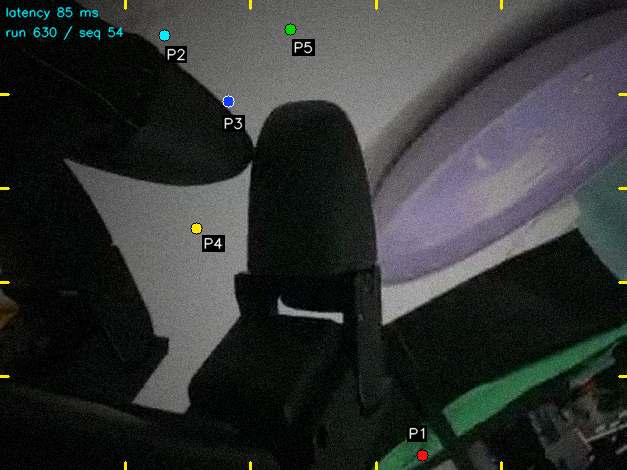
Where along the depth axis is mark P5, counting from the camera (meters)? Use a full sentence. Along the camera's viewing axis, mark P5 is 0.192 metres out.
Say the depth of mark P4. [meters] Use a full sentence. In this image, the depth of mark P4 is roughly 0.260 metres.
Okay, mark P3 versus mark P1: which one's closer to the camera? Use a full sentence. In the depth comparison of mark P3 and mark P1, the closer one is mark P3.
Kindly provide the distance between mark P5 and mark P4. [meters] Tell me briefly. Straight-line distance, mark P5 to mark P4: 0.096 metres.
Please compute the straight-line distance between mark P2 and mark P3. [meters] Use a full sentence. distance from mark P2 to mark P3 is roughly 0.038 metres
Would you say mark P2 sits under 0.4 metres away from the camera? Yes.
